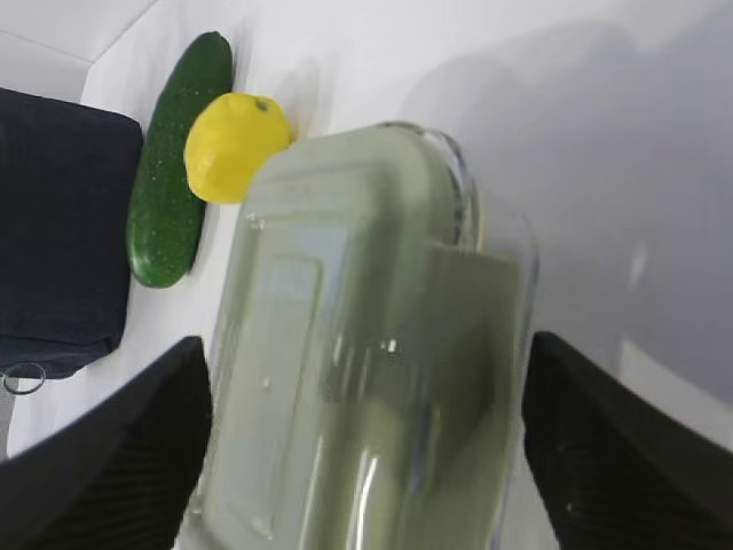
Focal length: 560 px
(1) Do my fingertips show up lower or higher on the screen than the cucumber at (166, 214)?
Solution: Lower.
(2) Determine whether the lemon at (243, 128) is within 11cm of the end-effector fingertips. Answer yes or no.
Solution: No.
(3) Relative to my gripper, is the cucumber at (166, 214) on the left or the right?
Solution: left
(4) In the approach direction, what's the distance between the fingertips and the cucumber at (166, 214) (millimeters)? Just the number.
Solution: 232
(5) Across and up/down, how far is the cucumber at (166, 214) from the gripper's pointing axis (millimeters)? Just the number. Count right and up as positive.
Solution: -118, -49
